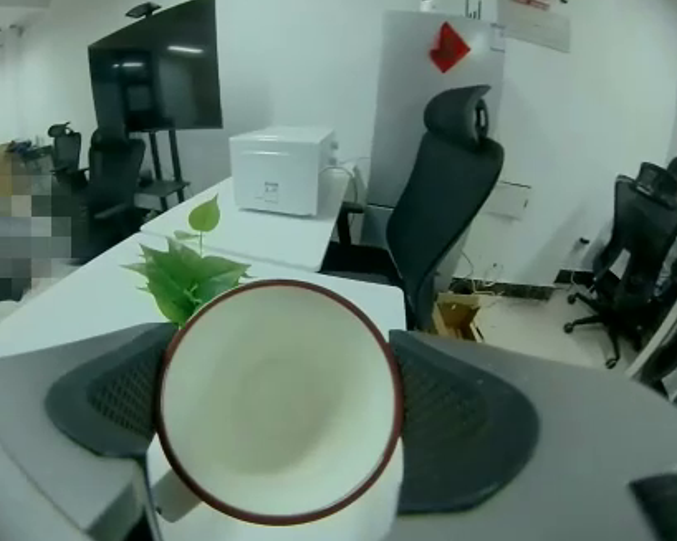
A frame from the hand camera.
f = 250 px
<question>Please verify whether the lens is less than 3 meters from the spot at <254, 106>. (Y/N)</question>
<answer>Y</answer>
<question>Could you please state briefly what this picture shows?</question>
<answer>The picture shows a gripper holding an empty, pale cup with a dark red rim in a room furnished with white tables and black office chairs.</answer>
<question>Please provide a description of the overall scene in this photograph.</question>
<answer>The photograph shows an office-like room with white tables, black mesh-backed chairs, a large dark screen on a stand and a tall grey cabinet or refrigerator against a white wall. A green leafy plant and a white box-shaped appliance are on the tables. In the foreground, a pale cup with a dark red rim is held between two dark gripper fingers, with its open top facing the camera.</answer>
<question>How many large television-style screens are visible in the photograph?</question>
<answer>There is one large screen visible.</answer>
